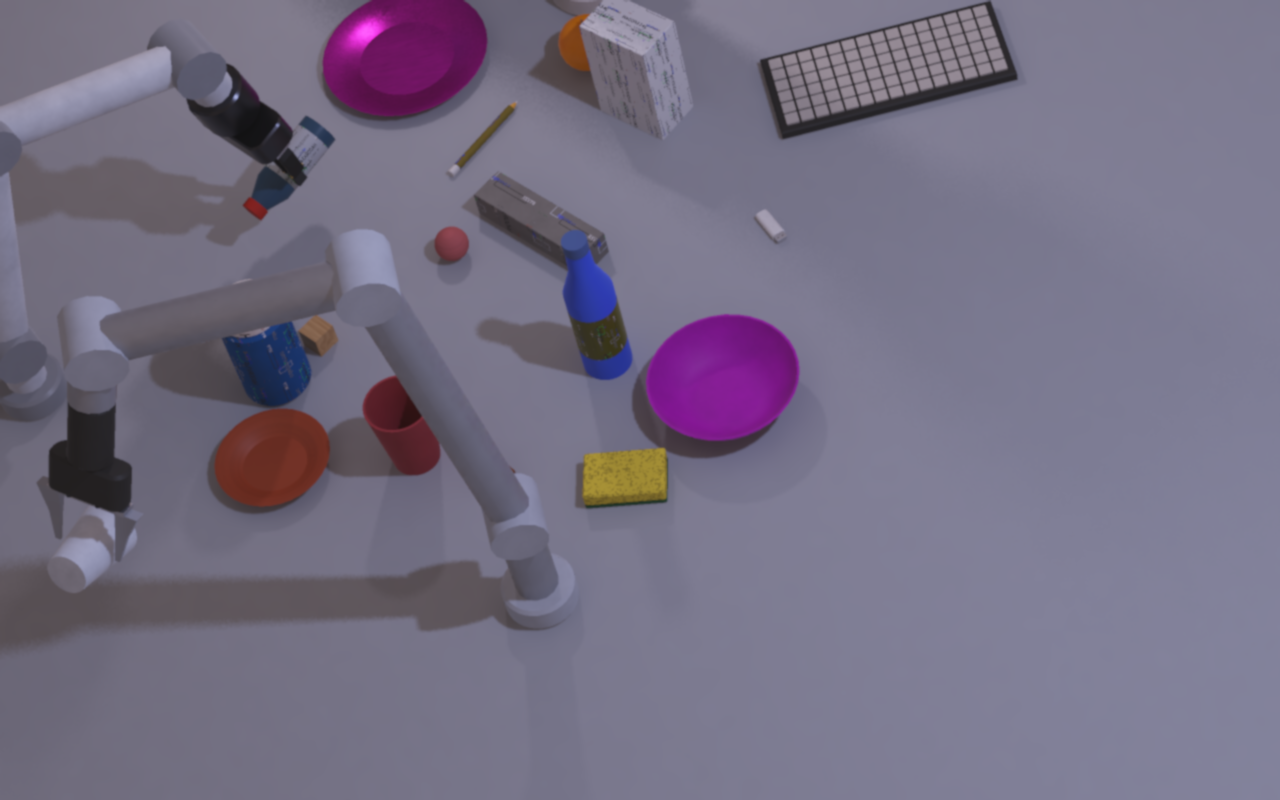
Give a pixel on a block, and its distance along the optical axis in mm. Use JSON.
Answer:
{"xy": [318, 335], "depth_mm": 3804}

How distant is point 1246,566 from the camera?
3443 mm

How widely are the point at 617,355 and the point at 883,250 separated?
352 millimetres

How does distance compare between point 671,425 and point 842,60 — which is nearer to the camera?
point 671,425

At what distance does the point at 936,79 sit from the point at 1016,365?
17.43 inches

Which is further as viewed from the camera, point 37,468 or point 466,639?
point 37,468

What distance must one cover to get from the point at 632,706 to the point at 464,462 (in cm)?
36.6

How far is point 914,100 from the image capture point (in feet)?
12.771

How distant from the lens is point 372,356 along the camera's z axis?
12.502 ft

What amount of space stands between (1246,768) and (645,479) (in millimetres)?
763

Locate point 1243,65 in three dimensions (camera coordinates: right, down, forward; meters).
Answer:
(0.741, -0.411, 3.856)

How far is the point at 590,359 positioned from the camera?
3705 mm

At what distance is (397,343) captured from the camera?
122.73 inches

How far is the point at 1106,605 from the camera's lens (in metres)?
3.443

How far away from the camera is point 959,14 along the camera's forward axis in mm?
3956

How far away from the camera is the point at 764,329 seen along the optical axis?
3.690 m

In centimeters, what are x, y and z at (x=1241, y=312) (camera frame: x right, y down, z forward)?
(69.8, -10.2, 364.1)

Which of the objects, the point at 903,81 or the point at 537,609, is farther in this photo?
the point at 903,81

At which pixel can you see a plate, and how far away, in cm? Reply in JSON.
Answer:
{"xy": [404, 54], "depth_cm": 408.8}
